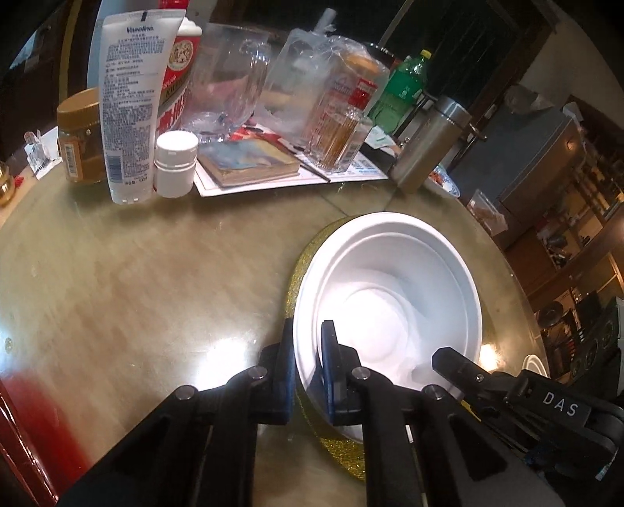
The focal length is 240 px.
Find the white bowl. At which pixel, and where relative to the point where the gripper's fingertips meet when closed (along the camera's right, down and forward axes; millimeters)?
(390, 289), offset (57, -17, 31)

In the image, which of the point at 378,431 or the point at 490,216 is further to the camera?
the point at 490,216

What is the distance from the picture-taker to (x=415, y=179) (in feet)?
1.21

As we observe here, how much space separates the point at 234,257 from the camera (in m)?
0.20

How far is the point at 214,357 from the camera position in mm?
150

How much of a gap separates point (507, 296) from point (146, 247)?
654 millimetres

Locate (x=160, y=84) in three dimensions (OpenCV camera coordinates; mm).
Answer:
(-97, -117, 100)

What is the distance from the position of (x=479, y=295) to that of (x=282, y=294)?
1.181 ft

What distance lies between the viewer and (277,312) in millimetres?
190

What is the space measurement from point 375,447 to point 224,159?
9.57 inches

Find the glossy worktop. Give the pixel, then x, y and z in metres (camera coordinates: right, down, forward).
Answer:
[117,296], at (-0.145, 0.025, 0.138)

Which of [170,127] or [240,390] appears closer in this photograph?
[240,390]

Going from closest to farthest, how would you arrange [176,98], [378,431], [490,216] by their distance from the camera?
[378,431] < [176,98] < [490,216]

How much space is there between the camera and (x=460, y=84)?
1.07m

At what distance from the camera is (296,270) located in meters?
0.20

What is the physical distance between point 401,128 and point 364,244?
1348 mm

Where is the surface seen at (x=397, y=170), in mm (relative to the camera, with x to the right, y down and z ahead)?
(151, -162, 372)

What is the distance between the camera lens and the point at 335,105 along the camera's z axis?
248 mm

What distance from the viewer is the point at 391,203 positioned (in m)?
0.37
